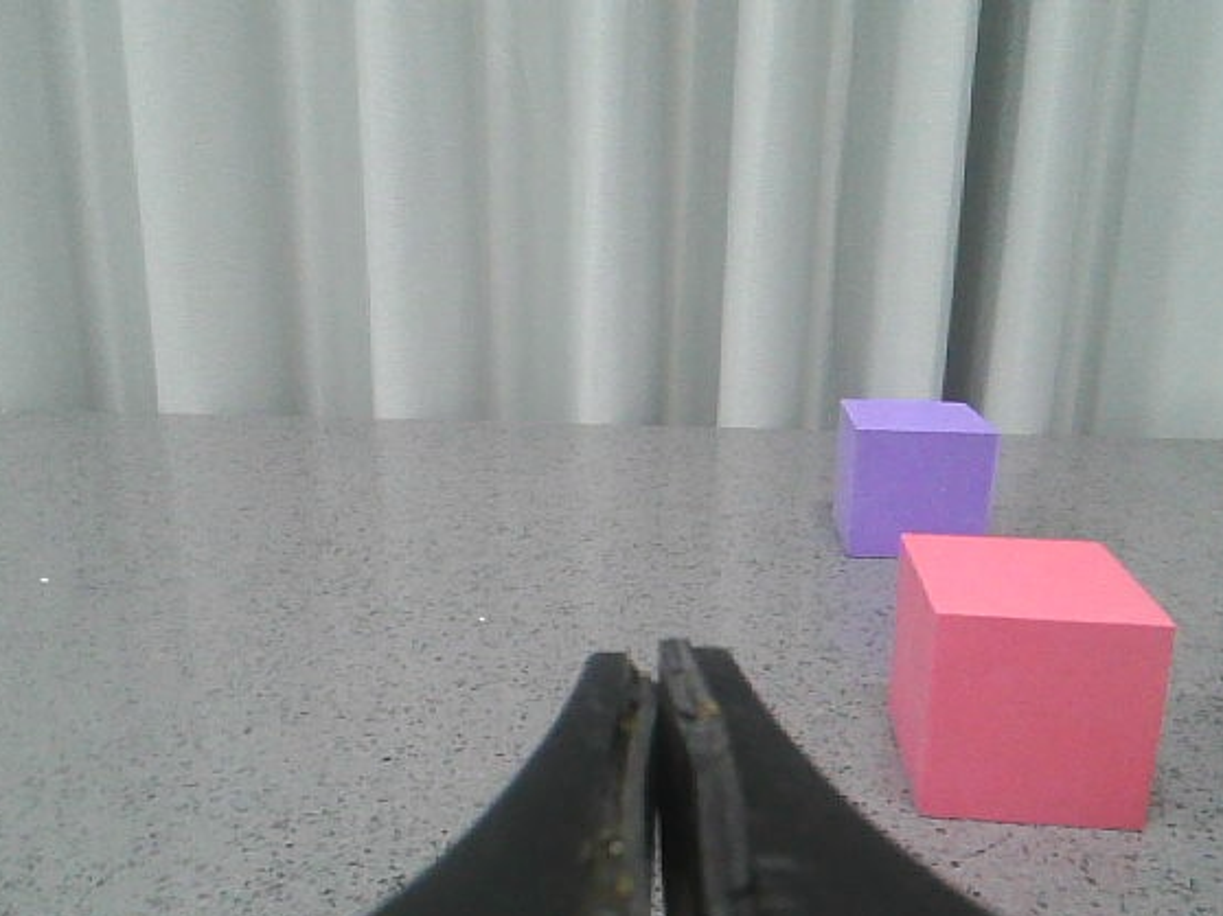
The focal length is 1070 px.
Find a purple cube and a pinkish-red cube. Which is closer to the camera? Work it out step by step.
Purple cube: pixel (917, 461), depth ≈ 46.9 cm
Pinkish-red cube: pixel (1033, 647), depth ≈ 27.7 cm
Compare the depths: 27.7 < 46.9
Answer: pinkish-red cube
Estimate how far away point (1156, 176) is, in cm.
68.7
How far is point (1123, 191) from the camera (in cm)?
69.6
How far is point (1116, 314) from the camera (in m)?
0.717
